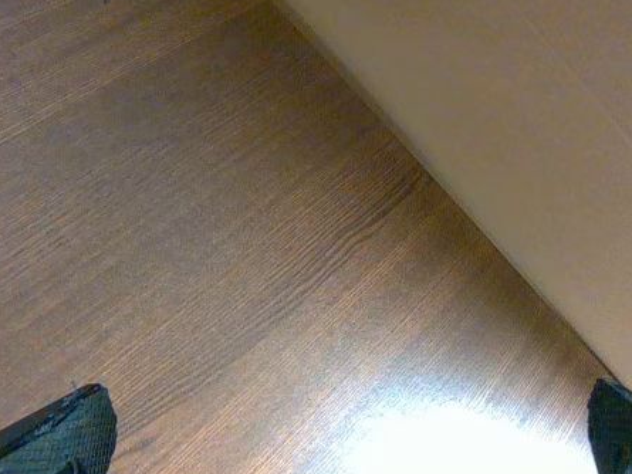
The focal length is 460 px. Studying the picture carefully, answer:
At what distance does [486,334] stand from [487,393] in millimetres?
60

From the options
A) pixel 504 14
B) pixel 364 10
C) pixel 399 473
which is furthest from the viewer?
pixel 364 10

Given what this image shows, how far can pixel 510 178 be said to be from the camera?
44.8cm

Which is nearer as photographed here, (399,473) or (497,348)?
(399,473)

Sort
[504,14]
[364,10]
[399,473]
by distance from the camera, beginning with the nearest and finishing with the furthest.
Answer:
1. [504,14]
2. [399,473]
3. [364,10]

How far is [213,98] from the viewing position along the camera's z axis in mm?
479

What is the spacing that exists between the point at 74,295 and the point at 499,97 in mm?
405

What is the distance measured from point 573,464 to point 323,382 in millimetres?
275

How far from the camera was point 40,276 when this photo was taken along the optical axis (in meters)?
0.387

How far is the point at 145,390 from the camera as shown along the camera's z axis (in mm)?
379

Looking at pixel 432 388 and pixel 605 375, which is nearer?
pixel 432 388

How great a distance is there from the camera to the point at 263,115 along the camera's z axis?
0.489 m

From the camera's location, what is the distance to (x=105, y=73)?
457 mm

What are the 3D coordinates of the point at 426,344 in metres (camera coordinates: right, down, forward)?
(0.111, 0.106, 0.453)

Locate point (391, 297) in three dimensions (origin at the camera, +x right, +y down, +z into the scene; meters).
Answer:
(0.076, 0.060, 0.458)

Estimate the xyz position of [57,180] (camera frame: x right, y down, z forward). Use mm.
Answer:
(-228, -50, 414)

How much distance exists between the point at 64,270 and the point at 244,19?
1.078 ft

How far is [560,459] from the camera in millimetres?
449

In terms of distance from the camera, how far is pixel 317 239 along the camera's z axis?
0.459 meters

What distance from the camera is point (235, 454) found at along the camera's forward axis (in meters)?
0.380

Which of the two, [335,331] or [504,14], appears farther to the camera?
[335,331]

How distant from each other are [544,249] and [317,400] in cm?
27.6

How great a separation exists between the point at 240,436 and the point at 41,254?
22.6 cm
